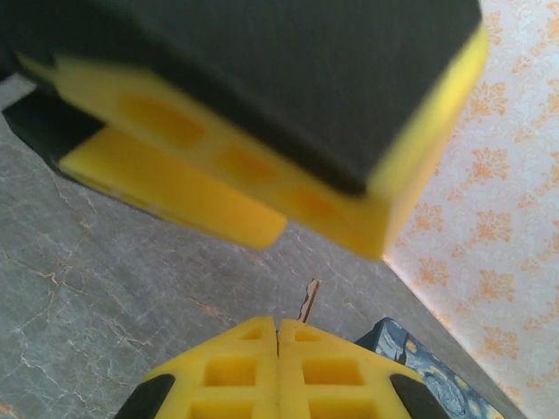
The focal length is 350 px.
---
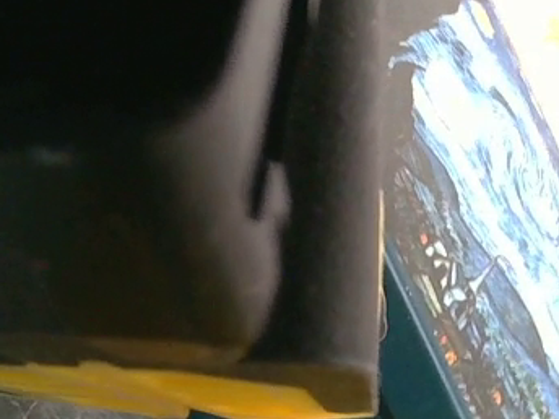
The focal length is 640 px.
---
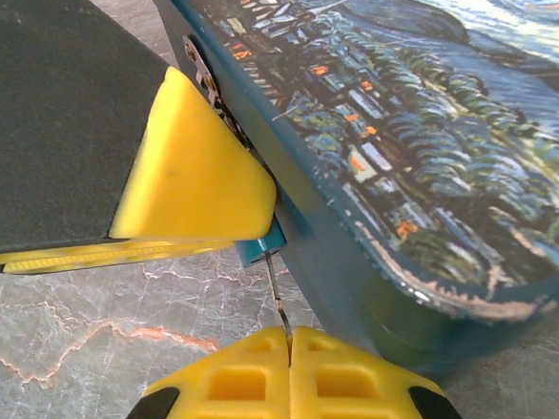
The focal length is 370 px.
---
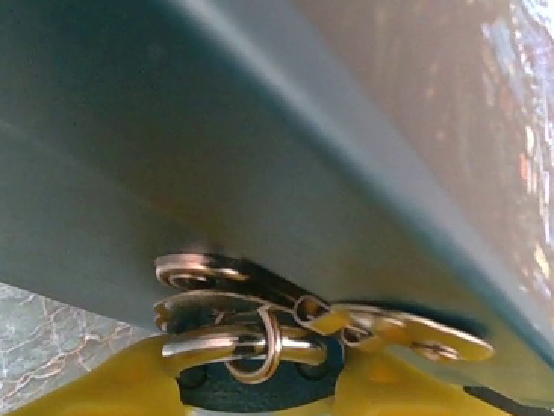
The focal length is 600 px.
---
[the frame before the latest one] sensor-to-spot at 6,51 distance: 6.4 cm.
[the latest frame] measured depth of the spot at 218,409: 9.2 cm.
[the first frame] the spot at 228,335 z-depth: 8.1 cm.
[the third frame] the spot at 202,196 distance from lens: 7.7 cm.
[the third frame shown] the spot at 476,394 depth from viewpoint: 12.4 cm.
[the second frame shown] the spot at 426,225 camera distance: 13.3 cm.
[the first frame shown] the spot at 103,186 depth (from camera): 8.9 cm.
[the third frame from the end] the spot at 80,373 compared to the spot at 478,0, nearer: The spot at 80,373.
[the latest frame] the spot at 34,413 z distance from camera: 7.1 cm.
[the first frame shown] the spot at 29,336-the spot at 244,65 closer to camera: The spot at 244,65.
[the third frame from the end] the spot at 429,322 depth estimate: 12.1 cm.
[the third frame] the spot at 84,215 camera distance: 6.4 cm.
